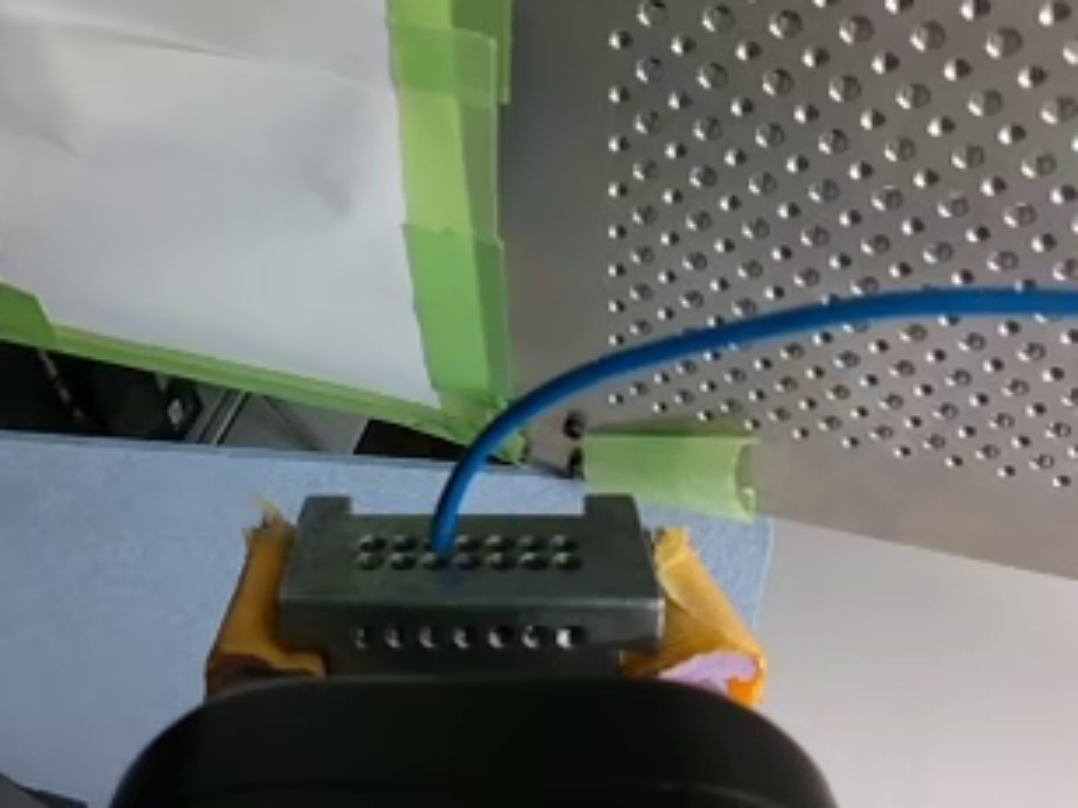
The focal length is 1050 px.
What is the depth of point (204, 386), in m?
1.149
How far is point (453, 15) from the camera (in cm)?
35.0
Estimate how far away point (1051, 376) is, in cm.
38.6
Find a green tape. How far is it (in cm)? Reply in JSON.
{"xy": [673, 466], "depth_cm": 48.1}
